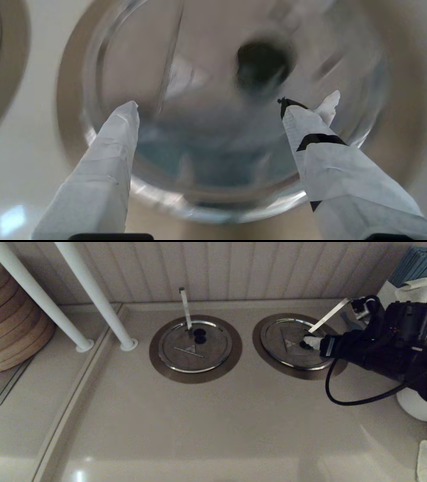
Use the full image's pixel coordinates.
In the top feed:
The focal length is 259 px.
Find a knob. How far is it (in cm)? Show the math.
Pixel: (263, 66)
Edges: (237, 68), (290, 69)
Span in the image = √((290 - 237)² + (69 - 68)²) = 53 px
True span ≈ 4.5 cm
Distance from the camera = focal length × true span / span in the image = 259 × 4.5 / 53 = 22.0 cm
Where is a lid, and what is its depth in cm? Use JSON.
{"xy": [213, 74], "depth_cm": 22.9}
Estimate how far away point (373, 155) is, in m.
0.190
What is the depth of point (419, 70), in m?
0.201
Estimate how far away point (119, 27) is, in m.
0.256
